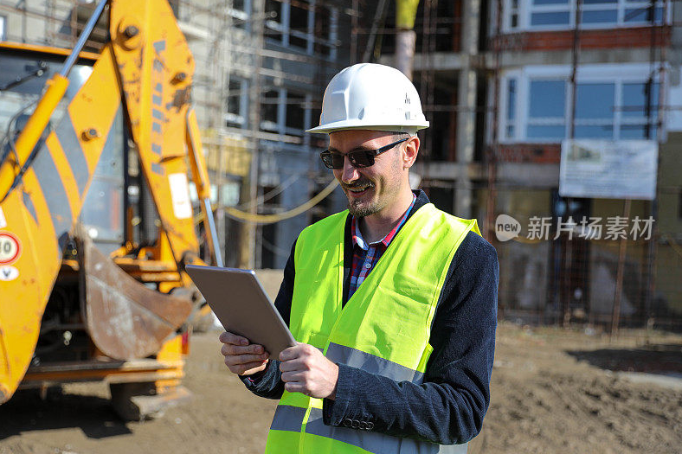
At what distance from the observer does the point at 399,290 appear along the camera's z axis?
204cm

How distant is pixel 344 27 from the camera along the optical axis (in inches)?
837

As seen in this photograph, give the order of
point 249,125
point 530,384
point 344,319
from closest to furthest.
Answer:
point 344,319 → point 530,384 → point 249,125

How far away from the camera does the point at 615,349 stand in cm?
1141

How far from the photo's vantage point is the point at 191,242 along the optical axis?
19.6ft

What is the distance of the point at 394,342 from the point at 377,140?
642 mm

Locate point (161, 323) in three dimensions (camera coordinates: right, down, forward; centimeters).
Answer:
(-140, 76, 549)

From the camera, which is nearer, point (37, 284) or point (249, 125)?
point (37, 284)

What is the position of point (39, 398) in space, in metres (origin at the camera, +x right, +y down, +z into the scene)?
(-3.12, 1.77, 7.26)

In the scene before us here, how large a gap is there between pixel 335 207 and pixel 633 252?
874 centimetres

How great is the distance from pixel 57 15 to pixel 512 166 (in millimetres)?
11070

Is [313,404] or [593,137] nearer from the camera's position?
[313,404]

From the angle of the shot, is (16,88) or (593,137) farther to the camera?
(593,137)

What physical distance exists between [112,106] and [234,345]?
12.4ft

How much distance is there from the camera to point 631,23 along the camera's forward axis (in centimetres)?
1679

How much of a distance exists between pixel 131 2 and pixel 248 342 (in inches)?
167

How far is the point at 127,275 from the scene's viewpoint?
540 cm

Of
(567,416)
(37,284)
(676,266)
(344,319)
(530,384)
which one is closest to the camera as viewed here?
(344,319)

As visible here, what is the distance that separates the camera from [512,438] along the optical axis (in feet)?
21.2

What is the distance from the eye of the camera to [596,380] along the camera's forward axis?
869cm

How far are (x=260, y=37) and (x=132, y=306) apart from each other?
14.2 meters

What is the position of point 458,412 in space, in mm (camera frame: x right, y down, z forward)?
(318, 504, 1903)

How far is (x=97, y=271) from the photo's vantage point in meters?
5.14
